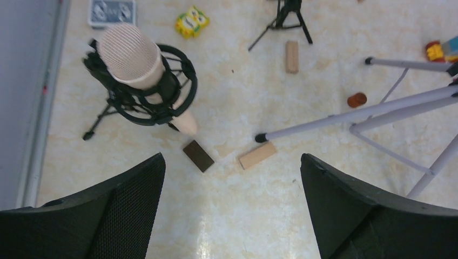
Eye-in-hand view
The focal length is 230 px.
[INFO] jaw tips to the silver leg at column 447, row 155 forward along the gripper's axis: 114 mm
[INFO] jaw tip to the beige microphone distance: 128 mm
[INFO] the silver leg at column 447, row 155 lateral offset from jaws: 323 mm right
